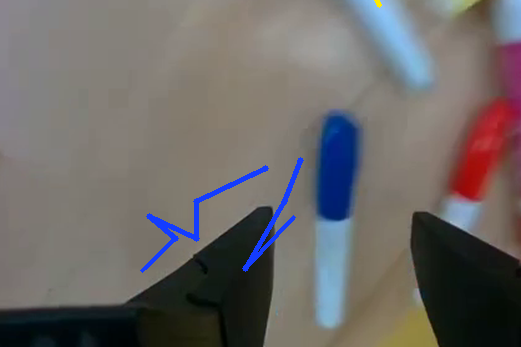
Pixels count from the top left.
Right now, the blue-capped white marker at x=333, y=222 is 3.5 centimetres from the gripper tips.
